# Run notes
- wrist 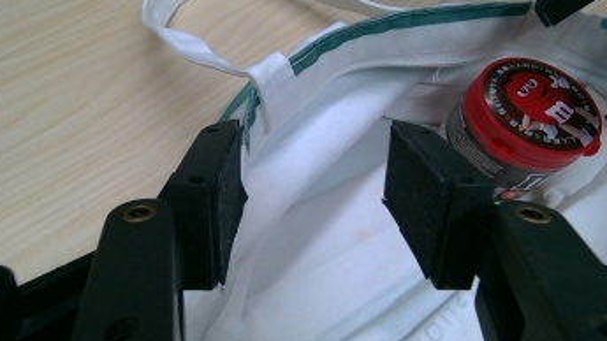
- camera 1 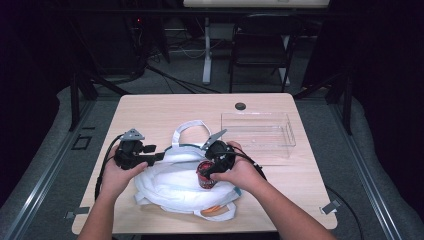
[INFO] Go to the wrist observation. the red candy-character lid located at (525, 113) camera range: 19cm
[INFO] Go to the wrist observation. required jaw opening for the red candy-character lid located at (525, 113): 6cm
